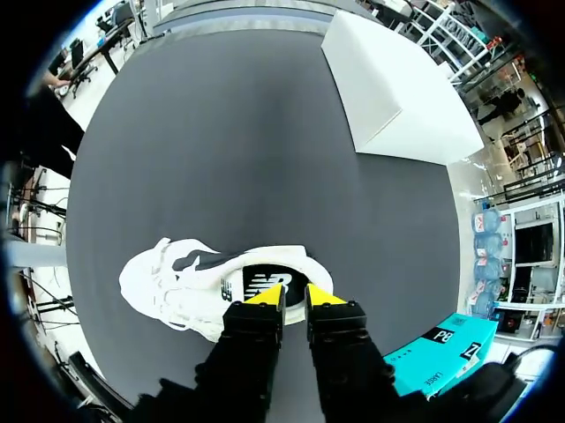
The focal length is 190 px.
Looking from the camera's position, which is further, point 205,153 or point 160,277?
point 205,153

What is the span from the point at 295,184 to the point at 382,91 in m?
0.196

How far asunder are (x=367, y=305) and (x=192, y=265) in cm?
27.2

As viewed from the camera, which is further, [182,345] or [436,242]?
[436,242]

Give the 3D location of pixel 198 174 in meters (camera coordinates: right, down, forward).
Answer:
(-0.150, -0.065, 0.252)

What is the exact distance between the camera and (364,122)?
26.3 centimetres

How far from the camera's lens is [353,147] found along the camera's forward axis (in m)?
0.309

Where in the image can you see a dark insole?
(266,284)

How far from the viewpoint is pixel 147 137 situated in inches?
9.44

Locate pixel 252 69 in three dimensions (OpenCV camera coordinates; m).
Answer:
(-0.094, -0.323, 0.302)

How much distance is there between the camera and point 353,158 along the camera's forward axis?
1.002ft

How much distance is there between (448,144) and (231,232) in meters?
0.405

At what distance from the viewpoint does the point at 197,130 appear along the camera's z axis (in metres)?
0.261

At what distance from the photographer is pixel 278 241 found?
26.1 centimetres

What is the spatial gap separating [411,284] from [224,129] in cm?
44.7

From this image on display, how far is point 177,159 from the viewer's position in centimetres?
24.7

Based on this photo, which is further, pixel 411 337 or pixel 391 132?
pixel 411 337

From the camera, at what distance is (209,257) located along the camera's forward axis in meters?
0.184
